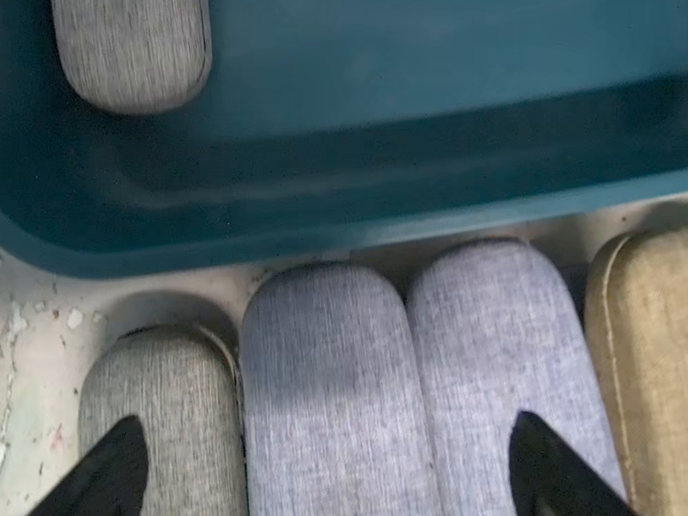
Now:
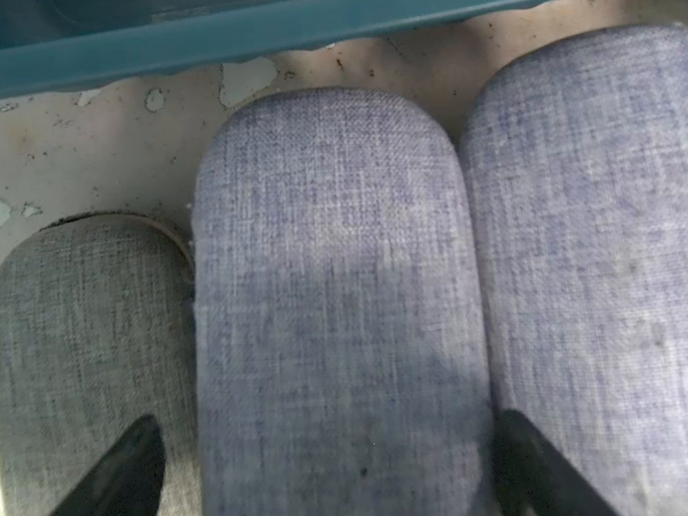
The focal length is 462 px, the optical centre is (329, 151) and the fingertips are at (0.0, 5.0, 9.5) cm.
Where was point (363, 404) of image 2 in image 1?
[352, 472]
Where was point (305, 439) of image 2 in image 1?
[318, 497]
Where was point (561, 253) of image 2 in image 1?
[474, 383]
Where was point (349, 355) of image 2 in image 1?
[342, 442]
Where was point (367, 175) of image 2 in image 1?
[345, 326]
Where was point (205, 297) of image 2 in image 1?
[252, 412]
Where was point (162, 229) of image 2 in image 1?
[215, 341]
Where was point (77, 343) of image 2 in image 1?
[155, 426]
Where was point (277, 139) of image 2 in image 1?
[289, 306]
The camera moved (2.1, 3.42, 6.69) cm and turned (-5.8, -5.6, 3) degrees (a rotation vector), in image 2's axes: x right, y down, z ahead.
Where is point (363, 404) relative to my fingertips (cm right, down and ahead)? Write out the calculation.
Match in image 1: (352, 472)
Lens distortion: small
Without the rotation = (352, 472) rotated by (5.8, 5.6, -3) degrees = (410, 407)
Parallax in x = 410 - 363 = 47 px
Pixels from centre = 410 - 329 = 81 px
Depth = (focal length * move right - pixels from centre * move ahead) / parallax = (462 * 2.1 - 81 * 6.69) / 47 = (970.2 - 541.89) / 47 = 428.31 / 47 = 9.1 cm
Right of the camera ≈ 0.7 cm
Down from the camera ≈ 4.6 cm
Offset = (right, down, depth) - fingertips = (0.7, 4.6, 9.1) - (0.0, 5.0, 9.5) = (0.7, -0.4, -0.4) cm
Between the fingers? yes
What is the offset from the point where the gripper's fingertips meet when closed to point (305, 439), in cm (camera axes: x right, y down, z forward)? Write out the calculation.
Match in image 1: (318, 497)
Lens distortion: small
Without the rotation = (318, 497) rotated by (5.8, 5.6, -3) degrees = (378, 429)
Parallax in x = 378 - 305 = 73 px
Pixels from centre = 378 - 329 = 49 px
Depth = (focal length * move right - pixels from centre * move ahead) / parallax = (462 * 2.1 - 49 * 6.69) / 73 = (970.2 - 327.81) / 73 = 642.39 / 73 = 8.8 cm
Right of the camera ≈ -0.5 cm
Down from the camera ≈ 5.1 cm
Offset = (right, down, depth) - fingertips = (-0.5, 5.1, 8.8) - (0.0, 5.0, 9.5) = (-0.5, 0.1, -0.7) cm
Between the fingers? yes
